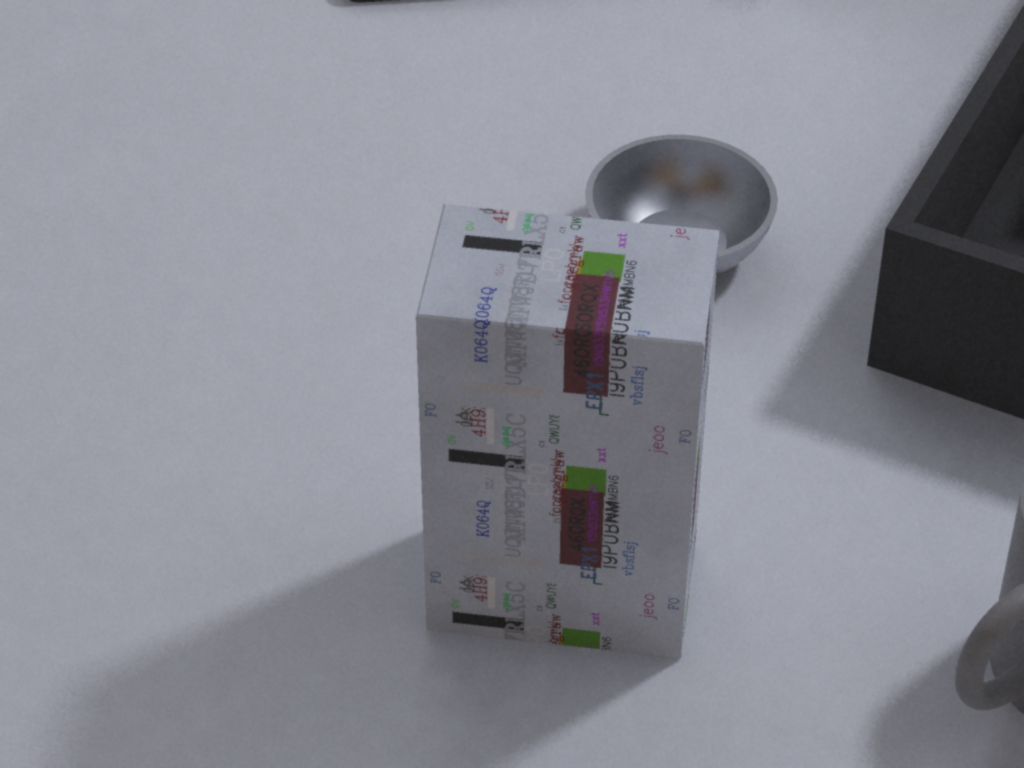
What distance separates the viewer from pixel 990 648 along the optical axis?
883 mm

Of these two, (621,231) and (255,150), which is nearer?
(621,231)

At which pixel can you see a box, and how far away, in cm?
(563, 426), 88.0 cm

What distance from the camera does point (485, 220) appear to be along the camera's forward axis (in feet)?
2.907

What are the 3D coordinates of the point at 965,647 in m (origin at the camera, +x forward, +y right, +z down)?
(0.887, 0.154, 0.090)

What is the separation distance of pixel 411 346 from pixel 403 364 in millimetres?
11

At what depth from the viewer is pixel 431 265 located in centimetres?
87.0

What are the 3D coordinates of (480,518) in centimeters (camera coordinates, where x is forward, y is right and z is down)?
(91.8, -1.1, 4.7)

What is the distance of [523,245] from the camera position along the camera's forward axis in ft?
2.877

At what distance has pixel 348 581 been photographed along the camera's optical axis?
3.229 feet

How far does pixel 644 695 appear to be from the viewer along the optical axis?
0.946 m

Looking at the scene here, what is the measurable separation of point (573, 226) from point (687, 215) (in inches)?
9.81

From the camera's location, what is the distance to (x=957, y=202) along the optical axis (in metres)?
1.083

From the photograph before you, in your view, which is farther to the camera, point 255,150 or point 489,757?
point 255,150

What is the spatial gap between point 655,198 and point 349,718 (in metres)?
0.302

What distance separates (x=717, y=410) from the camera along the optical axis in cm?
104.8

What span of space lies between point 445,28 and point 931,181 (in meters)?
0.290

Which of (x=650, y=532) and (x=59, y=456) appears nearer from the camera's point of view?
(x=650, y=532)
